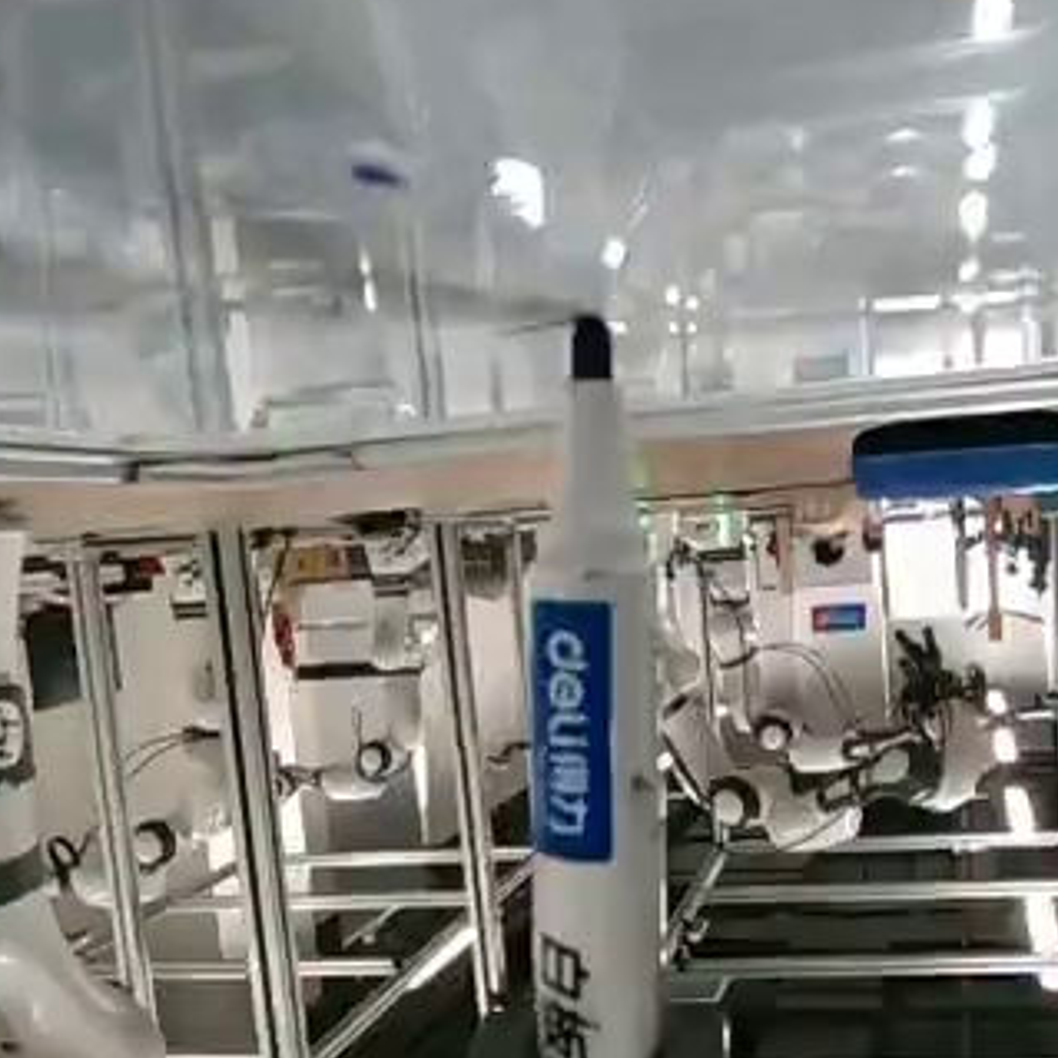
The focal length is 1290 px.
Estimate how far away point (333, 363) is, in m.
0.211
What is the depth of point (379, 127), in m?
0.127
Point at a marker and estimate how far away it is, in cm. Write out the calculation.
Pixel: (592, 582)
Opposite edges: (536, 876), (662, 874)
Apparent size = sqrt((662 - 536)^2 + (876 - 874)^2) = 126 px
Actual size: about 1.3 cm
Depth = focal length * actual size / apparent size = 1290 * 1.3 / 126 = 13.3 cm
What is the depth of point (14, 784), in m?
0.694
